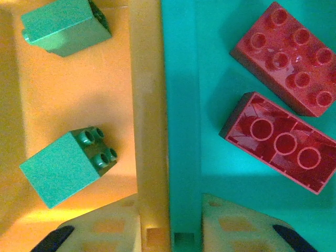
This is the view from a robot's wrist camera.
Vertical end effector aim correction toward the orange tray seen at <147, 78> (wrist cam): up
